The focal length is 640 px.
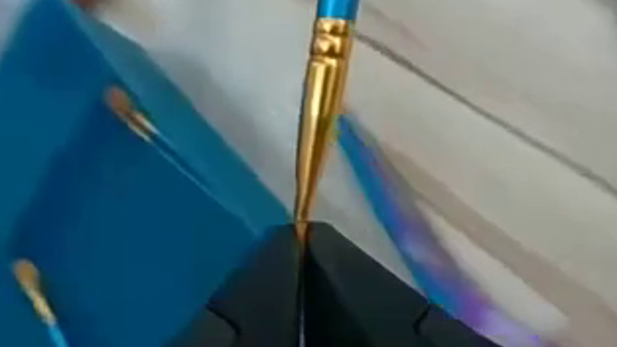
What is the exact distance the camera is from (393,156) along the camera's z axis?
0.286 metres

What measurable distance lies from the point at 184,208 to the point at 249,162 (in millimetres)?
49

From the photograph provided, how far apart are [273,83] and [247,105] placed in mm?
19

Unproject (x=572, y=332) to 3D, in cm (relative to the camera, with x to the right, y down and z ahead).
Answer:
(9.2, 5.5, 23.6)

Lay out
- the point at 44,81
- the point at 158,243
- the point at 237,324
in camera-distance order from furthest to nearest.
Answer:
the point at 44,81 > the point at 158,243 > the point at 237,324

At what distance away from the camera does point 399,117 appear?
0.289 meters

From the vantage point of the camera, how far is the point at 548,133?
0.830 ft

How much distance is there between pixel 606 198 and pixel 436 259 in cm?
6.6

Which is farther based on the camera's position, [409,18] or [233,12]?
[233,12]

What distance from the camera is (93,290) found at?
0.377 m

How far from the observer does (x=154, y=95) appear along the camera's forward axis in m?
0.315

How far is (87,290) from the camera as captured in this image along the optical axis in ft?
1.248

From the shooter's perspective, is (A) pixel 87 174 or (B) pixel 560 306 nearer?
(B) pixel 560 306

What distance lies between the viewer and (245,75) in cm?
34.4

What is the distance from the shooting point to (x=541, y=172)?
0.826ft

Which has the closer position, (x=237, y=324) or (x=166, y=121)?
(x=237, y=324)

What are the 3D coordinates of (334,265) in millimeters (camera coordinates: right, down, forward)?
(3, 12, 89)

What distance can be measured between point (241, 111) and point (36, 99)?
5.87 inches

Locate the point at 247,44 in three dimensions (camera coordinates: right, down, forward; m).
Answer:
(-0.034, -0.071, 0.348)

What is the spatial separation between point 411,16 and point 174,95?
13.3cm

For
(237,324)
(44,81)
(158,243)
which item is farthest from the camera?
(44,81)

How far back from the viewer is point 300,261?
0.091m

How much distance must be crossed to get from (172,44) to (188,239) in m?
0.121
